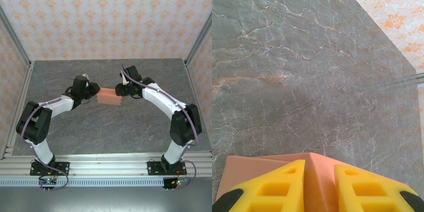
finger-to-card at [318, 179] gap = 0.9 cm
